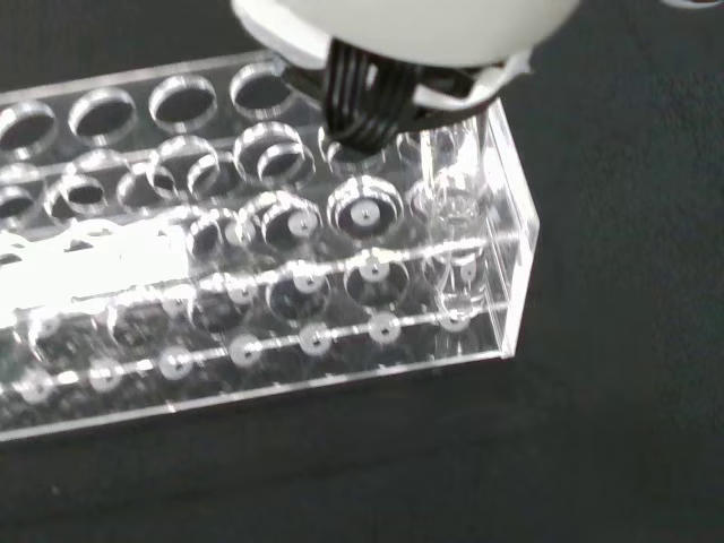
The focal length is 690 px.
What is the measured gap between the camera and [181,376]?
0.763 feet

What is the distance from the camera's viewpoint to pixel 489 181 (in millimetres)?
181

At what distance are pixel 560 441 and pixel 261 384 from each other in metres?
0.097

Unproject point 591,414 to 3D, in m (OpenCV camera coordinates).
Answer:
(0.070, 0.044, 0.217)

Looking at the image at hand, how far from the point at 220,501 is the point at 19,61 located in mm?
237

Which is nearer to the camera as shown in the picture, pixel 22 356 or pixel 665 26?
pixel 22 356

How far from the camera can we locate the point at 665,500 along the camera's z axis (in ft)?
0.662

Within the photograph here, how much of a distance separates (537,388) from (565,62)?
14.9 centimetres

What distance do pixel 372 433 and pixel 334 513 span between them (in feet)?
0.087

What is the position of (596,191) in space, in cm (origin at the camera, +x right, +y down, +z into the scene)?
(8.6, -3.0, 26.0)

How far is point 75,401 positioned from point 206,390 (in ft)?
0.144

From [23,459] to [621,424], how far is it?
19.1 centimetres

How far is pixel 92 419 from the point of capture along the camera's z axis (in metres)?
0.230

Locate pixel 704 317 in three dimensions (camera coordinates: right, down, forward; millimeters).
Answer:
(112, 15, 230)

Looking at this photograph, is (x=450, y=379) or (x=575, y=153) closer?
(x=450, y=379)

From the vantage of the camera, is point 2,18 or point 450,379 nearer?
point 450,379

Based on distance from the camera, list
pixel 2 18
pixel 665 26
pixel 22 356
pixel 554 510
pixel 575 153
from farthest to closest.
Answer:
pixel 2 18, pixel 665 26, pixel 575 153, pixel 22 356, pixel 554 510

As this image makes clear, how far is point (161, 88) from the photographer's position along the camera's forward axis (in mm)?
208

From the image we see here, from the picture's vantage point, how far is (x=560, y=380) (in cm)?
22.3

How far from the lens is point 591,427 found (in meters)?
0.215

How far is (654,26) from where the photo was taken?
30.2 centimetres

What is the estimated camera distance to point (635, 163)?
265 mm

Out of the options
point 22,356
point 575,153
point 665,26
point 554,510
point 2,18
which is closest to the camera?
point 554,510
